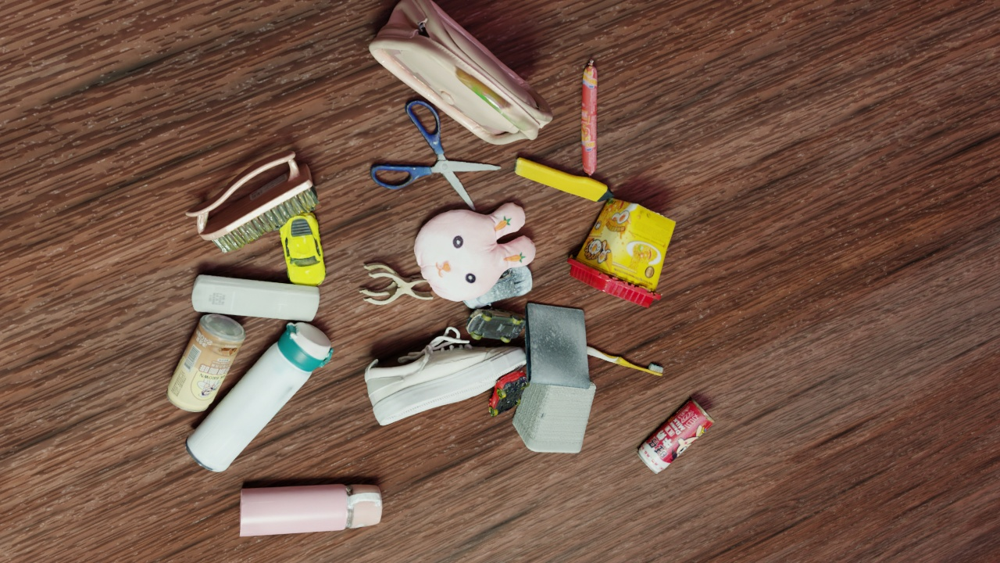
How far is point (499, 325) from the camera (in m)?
0.991
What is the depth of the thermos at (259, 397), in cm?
94.2
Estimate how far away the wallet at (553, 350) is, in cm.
103.3
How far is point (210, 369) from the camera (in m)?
0.873
